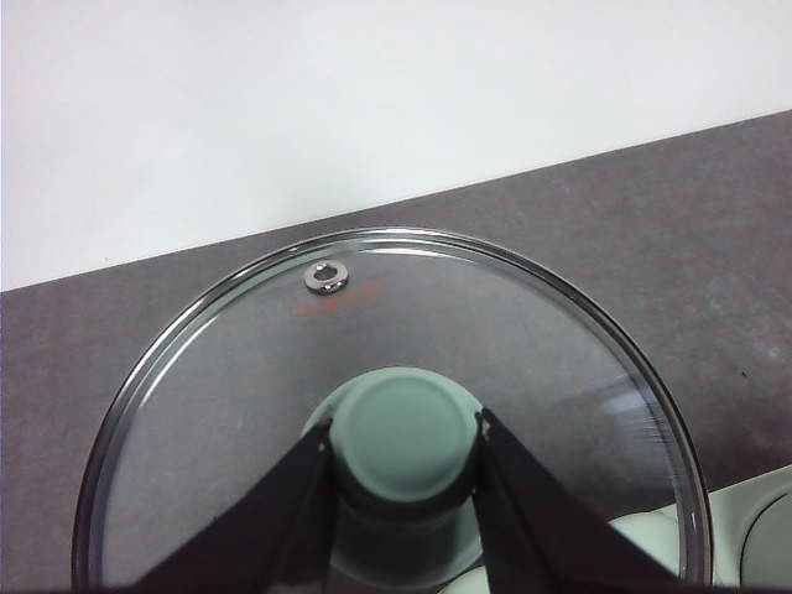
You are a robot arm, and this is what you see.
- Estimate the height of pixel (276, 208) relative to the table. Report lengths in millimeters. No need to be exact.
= 26
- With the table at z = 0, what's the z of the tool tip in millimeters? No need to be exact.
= 325
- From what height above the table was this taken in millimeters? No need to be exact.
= 443
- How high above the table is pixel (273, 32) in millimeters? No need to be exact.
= 201
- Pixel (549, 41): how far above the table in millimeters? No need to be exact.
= 148
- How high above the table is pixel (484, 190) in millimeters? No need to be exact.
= 0
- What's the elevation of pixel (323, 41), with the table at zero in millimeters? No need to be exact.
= 187
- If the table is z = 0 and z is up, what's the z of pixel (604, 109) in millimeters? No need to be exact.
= 58
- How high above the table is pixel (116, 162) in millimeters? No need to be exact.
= 117
